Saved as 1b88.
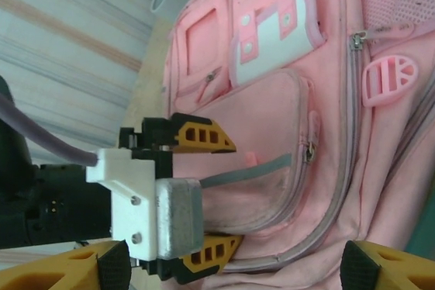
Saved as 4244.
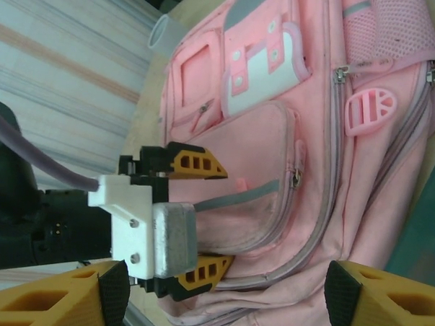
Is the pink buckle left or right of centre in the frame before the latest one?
Right
